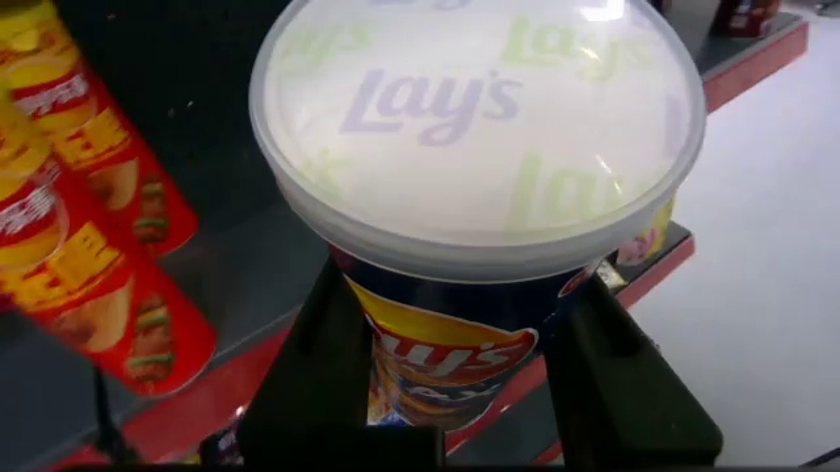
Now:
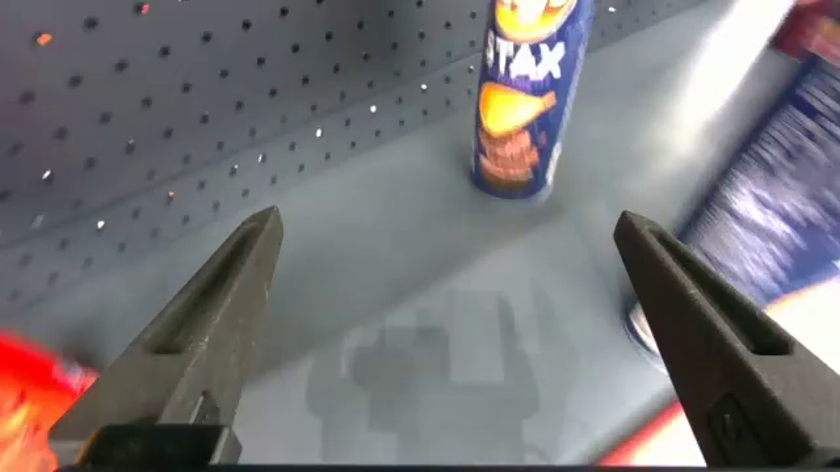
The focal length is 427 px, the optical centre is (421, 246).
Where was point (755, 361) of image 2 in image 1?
on the gripper
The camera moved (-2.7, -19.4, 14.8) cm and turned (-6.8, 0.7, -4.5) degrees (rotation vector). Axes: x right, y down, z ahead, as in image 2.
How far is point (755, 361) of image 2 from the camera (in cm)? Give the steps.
In image 1: it moves with the camera, so can't triangulate
Estimated depth ≈ 7.6 cm
